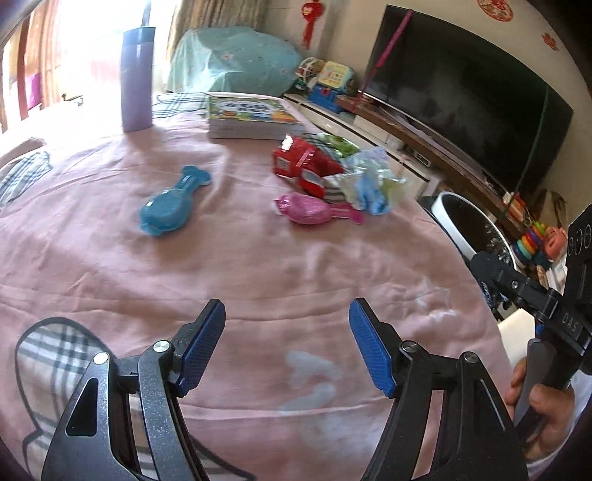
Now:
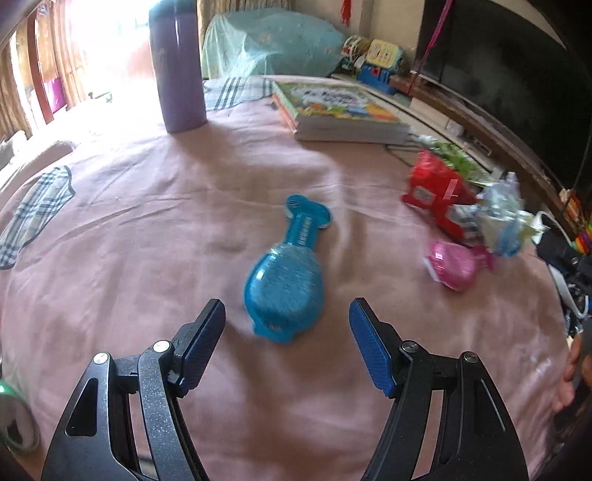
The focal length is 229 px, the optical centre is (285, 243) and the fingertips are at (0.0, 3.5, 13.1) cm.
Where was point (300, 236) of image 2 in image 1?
[184, 186]
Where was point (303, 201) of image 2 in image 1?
[193, 169]
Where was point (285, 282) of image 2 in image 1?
[163, 204]
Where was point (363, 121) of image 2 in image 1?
[261, 122]
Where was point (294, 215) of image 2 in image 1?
[184, 176]
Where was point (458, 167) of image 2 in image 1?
[344, 154]
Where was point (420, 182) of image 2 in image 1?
[280, 154]
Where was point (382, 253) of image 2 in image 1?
[243, 199]
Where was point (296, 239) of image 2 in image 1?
[180, 187]
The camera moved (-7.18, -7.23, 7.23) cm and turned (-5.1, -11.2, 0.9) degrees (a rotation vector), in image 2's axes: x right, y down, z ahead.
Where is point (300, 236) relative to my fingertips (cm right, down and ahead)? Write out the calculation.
Match in image 1: (184, 186)
Lens distortion: too large to triangulate
Estimated depth: about 15.2 cm
Right of the camera = (x - centre x) * depth / focal length = (300 - 285) * 15.2 / 229 = 1.0 cm
Down from the camera = (y - centre y) * depth / focal length = (236 - 243) * 15.2 / 229 = -0.5 cm
Offset = (right, down, depth) - fingertips = (1.0, -0.5, 15.2) - (0.0, 3.5, 13.1) = (1.0, -4.0, 2.1) cm
Is that point where the fingertips would close? no
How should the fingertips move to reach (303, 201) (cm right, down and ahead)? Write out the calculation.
Match in image 1: (193, 169)
Lens distortion: too large to triangulate
Estimated depth: about 17.0 cm
Right of the camera = (x - centre x) * depth / focal length = (303 - 285) * 17.0 / 229 = 1.3 cm
Down from the camera = (y - centre y) * depth / focal length = (201 - 243) * 17.0 / 229 = -3.1 cm
Offset = (right, down, depth) - fingertips = (1.3, -3.1, 17.0) - (0.0, 3.5, 13.1) = (1.3, -6.6, 3.9) cm
Is that point where the fingertips would close? no
